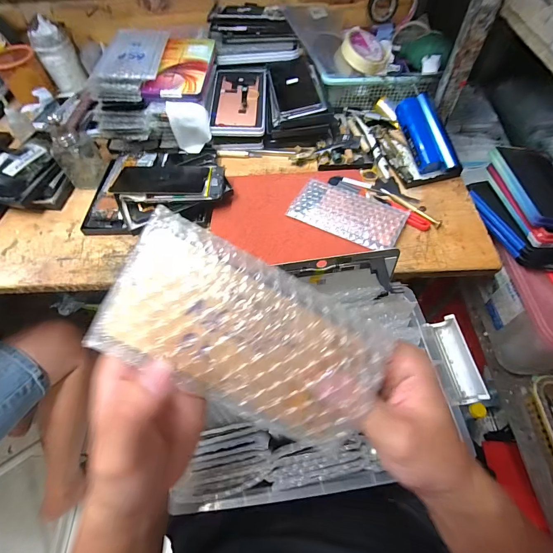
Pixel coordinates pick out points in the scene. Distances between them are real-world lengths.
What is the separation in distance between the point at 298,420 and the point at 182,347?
0.281 feet

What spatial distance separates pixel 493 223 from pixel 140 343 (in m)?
0.53

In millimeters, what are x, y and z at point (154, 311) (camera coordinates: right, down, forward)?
(-73, 21, 191)

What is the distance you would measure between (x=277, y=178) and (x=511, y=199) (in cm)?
36.3

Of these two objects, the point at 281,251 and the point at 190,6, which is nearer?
the point at 281,251

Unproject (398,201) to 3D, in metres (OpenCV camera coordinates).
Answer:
(0.195, -0.121, 0.510)

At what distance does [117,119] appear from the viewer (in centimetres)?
54.7

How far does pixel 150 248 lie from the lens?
7.38 inches

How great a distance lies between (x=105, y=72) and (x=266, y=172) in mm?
293

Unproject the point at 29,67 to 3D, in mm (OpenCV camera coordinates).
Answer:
(-507, -429, 655)

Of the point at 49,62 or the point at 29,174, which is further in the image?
the point at 49,62

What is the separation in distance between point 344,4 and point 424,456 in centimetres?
77.1

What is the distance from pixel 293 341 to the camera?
0.19 m

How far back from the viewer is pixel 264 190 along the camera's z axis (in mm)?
539

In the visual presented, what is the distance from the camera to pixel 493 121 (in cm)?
72.7

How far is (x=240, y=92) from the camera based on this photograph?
60.0 cm

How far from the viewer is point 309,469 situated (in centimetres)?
30.0

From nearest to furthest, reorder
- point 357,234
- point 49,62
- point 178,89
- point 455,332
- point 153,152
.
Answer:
point 455,332, point 357,234, point 178,89, point 153,152, point 49,62

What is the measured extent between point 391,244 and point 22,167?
60.9 cm

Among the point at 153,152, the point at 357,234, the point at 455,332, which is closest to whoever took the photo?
the point at 455,332

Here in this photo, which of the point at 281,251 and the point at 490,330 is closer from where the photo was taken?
the point at 281,251

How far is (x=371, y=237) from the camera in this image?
0.47 meters

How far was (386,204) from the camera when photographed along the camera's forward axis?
1.630 feet
